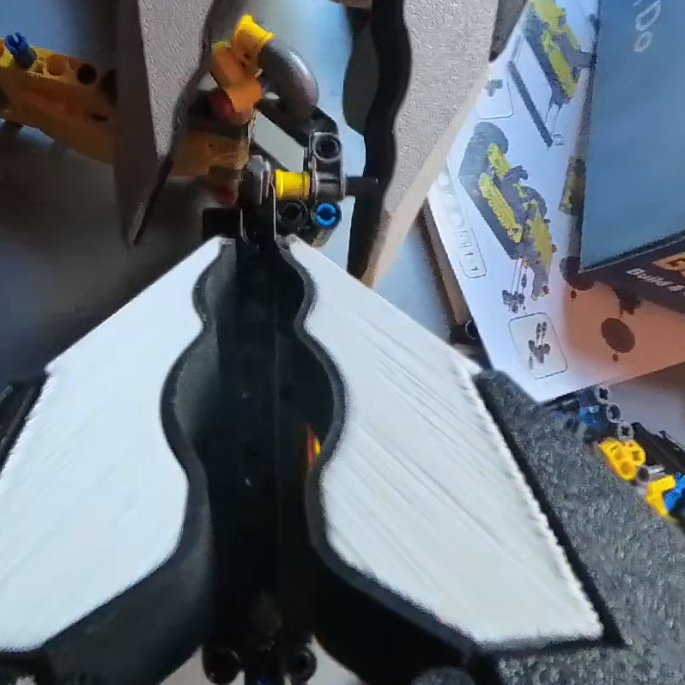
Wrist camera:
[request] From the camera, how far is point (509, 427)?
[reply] The estimated depth of point (509, 427) from the camera is 3.6 inches.
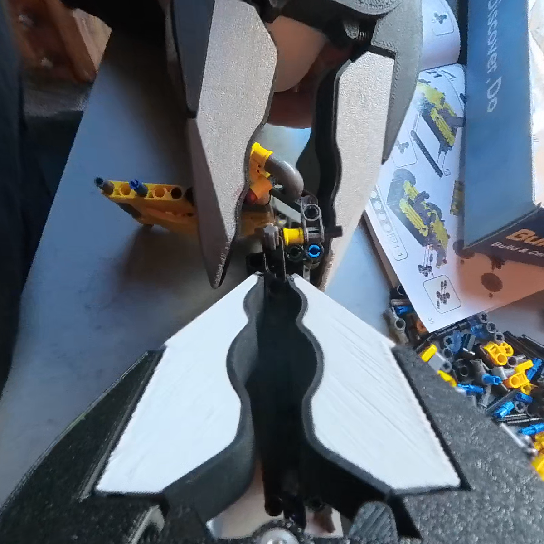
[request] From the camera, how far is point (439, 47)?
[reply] The estimated depth of point (439, 47) from the camera is 11.4 inches.
